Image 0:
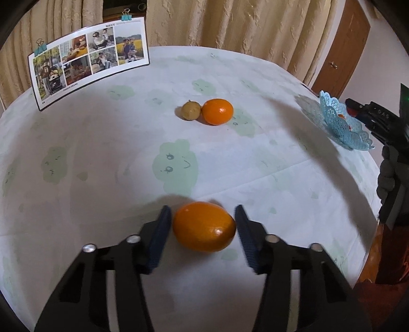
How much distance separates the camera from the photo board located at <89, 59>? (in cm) 21.0
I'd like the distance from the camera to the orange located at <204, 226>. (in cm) 9.5
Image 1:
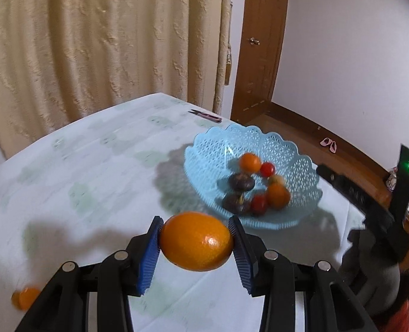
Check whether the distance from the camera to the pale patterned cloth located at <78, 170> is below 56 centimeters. Yes
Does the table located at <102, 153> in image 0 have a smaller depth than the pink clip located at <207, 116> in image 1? Yes
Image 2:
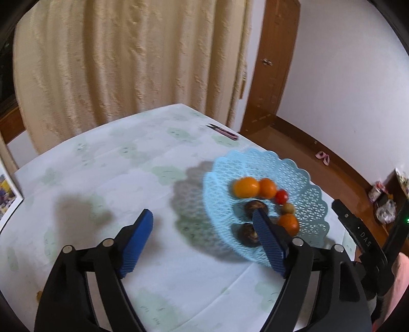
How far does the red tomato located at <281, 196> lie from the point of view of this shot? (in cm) 25.3
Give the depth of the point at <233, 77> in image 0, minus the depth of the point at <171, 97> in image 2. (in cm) -43.0
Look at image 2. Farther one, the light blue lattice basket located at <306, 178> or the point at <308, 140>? point at <308, 140>
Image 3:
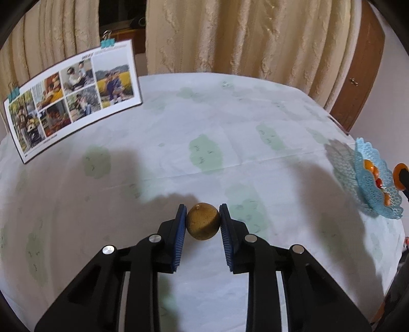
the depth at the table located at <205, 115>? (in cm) 27.0
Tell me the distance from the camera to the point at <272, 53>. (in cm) 49.4
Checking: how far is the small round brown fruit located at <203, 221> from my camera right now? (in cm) 10.6
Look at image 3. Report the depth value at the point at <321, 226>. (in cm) 14.9
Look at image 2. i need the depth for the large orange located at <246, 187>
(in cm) 24.6
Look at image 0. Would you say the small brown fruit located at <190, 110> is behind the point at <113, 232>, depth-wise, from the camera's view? Yes
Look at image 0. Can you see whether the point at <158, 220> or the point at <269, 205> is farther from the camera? point at <269, 205>
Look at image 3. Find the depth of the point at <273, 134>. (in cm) 25.7
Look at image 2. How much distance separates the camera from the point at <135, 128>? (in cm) 40.6
